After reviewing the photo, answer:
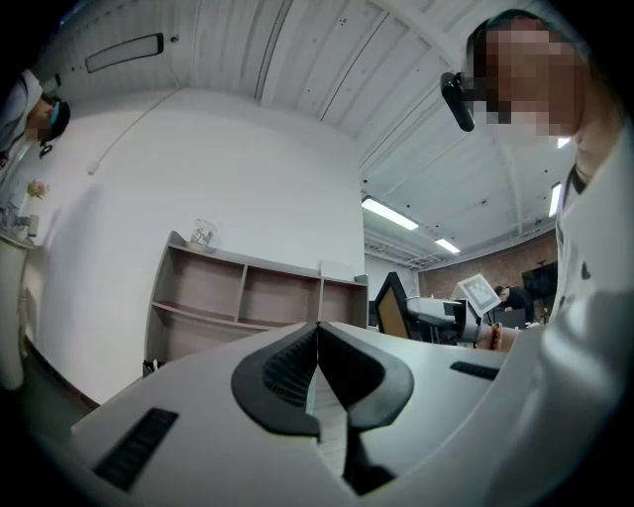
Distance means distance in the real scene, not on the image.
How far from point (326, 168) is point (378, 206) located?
109.9cm

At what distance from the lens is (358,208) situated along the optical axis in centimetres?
104.0

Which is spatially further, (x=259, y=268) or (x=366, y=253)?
(x=366, y=253)

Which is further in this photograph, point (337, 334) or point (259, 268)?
point (259, 268)

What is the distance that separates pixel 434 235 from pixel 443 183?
1760 mm

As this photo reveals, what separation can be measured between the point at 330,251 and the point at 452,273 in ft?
17.134

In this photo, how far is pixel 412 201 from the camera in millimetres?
2233

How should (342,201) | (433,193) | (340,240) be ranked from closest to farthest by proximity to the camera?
(340,240) < (342,201) < (433,193)

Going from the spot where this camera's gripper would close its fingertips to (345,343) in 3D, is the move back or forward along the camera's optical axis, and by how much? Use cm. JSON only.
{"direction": "back", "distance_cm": 3.3}

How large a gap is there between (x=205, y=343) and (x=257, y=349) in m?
0.654

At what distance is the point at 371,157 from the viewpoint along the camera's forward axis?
5.359 feet

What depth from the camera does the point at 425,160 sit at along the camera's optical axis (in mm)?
1496

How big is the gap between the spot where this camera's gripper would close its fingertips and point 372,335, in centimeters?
3.9

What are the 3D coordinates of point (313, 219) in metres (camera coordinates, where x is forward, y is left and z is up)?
(0.848, 0.014, 0.186)

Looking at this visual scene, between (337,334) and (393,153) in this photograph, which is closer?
(337,334)

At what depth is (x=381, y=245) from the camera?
12.670 feet

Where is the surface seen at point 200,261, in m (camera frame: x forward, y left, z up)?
(0.549, 0.494, -0.044)

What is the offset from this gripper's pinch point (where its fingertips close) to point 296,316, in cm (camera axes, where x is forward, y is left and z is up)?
(54.3, 9.6, -24.5)

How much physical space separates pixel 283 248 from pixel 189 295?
18.51 inches

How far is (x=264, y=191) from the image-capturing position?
0.771 metres

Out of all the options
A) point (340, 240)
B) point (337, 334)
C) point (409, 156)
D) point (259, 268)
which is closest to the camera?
point (337, 334)

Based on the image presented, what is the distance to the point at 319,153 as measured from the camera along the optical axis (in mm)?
1064

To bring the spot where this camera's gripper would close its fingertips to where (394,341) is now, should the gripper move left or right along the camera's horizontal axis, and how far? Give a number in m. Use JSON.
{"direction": "right", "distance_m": 0.036}

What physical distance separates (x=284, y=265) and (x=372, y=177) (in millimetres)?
1919

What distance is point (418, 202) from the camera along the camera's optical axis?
2.228 meters

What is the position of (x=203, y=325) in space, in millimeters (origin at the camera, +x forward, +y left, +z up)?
(482, 450, -297)

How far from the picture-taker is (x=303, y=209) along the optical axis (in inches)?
33.05
